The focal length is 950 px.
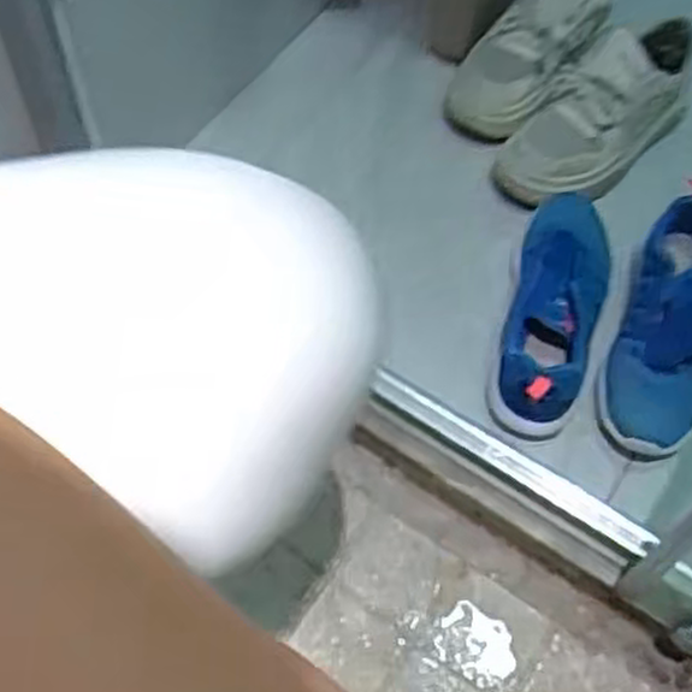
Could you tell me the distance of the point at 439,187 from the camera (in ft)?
3.50

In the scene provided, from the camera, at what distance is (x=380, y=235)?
1.05m

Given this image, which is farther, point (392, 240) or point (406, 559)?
point (392, 240)

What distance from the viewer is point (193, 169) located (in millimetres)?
382

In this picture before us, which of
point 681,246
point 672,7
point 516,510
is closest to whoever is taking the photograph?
point 516,510

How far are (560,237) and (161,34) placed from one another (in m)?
0.49

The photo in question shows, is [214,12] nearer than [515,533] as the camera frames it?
No

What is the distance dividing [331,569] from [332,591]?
1.9 centimetres

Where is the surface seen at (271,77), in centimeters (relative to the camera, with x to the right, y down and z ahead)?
(-8.3, -30.0, 104.3)

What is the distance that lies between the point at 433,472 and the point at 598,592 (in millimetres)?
179

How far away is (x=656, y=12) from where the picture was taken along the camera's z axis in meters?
1.16

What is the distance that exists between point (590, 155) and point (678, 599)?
1.541 ft

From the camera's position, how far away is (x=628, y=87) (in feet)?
3.31

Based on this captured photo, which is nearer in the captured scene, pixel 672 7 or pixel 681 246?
pixel 681 246

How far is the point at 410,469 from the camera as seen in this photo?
901 mm

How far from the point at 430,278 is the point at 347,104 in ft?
0.72

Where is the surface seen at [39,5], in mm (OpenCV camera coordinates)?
(-265, -294, 796)

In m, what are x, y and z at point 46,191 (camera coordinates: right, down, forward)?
(-0.120, -0.062, 0.374)

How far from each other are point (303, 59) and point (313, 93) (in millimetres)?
48

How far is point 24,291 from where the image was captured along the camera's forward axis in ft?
1.27

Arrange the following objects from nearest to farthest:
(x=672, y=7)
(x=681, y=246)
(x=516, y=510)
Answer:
(x=516, y=510) → (x=681, y=246) → (x=672, y=7)

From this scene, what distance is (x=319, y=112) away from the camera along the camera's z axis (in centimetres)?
105.6

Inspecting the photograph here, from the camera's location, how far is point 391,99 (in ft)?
3.52
